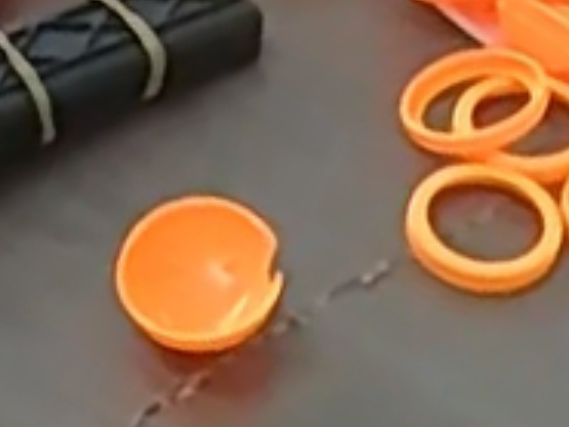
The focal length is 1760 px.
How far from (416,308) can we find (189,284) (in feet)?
0.179

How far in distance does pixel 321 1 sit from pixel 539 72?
0.215 ft

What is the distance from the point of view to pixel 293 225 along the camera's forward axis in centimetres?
41.6

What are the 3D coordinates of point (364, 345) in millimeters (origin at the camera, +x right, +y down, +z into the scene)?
(18, 29, 395)

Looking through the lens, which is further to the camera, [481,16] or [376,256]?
[481,16]

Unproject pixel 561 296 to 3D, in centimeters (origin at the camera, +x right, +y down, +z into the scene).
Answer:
(6.2, 1.9, 40.8)

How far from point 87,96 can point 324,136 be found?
2.34 inches

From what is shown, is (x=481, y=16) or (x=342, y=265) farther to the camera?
(x=481, y=16)

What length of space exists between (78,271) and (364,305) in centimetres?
6.8

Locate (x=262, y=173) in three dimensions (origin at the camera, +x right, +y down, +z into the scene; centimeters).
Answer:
(-0.5, -1.0, 43.2)

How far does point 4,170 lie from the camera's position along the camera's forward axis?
0.419 m

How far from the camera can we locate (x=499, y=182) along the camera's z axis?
0.424 metres

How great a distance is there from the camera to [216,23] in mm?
446

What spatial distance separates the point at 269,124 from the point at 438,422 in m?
0.099

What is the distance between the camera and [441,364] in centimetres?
39.3

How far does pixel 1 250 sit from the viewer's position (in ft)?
1.369

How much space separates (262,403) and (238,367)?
0.012m

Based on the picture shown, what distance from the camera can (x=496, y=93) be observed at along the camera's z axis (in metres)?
0.439

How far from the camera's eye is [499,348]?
0.398 metres

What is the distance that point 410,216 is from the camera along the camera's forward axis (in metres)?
0.416
